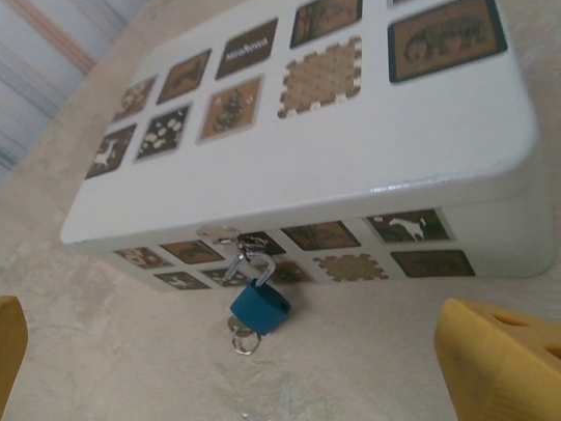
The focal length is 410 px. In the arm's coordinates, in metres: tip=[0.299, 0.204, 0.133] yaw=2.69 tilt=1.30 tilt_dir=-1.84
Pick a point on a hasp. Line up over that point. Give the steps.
Hasp: at (221, 232)
Where the gripper would land: below the picture
Gap right in the picture ≈ -0.037 m
Gap up in the picture ≈ 0.067 m
Picture right, in the arm's axes = (cos(yaw), sin(yaw)) = (cos(2.69), sin(2.69)) = (-0.900, 0.436)
Picture up, in the arm's axes = (-sin(yaw), cos(yaw)) = (-0.436, -0.900)
Move = gap right × picture right + gap up × picture up = -0.037 × (-0.900, 0.436) + 0.067 × (-0.436, -0.900) = (0.004, -0.076) m
Goal = tip + move = (0.299, 0.204) + (0.004, -0.076) = (0.303, 0.128) m
Distance to move = √(0.004² + (-0.076)²) = 0.076 m
Already lined up (within 0.02 m)? 0.076 ≥ 0.02, so no
